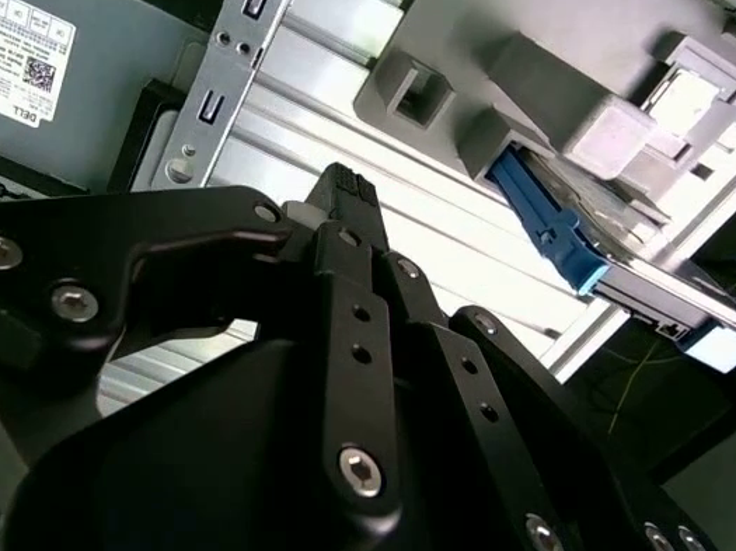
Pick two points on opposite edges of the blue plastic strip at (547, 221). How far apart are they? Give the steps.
True size ≈ 2.1 cm
Endpoints: (530, 238), (563, 207)
Apparent size = √((563 - 530)² + (238 - 207)²) = 45 px
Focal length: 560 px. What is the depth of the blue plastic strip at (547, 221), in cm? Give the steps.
Distance from the camera = focal length × true size / apparent size = 560 × 2.1 / 45 = 26.1 cm
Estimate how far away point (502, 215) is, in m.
0.395
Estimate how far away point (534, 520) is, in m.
0.068
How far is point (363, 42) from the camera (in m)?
0.339
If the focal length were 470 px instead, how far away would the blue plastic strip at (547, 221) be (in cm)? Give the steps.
Distance from the camera = focal length × true size / apparent size = 470 × 2.1 / 45 = 21.9 cm
